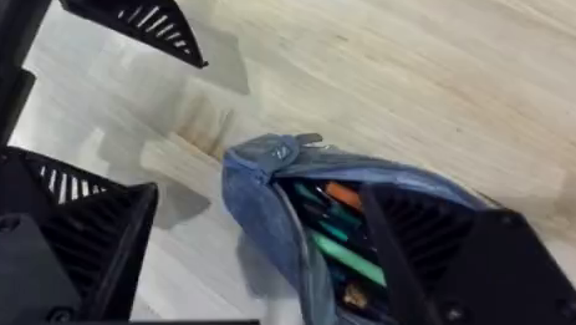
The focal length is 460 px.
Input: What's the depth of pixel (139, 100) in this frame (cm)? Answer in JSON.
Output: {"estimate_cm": 41.6}
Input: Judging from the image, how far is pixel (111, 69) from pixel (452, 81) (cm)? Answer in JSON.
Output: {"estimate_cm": 30.6}
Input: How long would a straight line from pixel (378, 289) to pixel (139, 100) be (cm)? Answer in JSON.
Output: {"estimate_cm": 26.5}
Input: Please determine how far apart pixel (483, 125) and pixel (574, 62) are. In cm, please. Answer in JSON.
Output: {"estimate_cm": 7.8}
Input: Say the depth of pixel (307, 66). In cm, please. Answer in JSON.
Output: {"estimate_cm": 39.1}
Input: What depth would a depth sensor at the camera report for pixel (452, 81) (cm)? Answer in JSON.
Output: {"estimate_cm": 36.8}
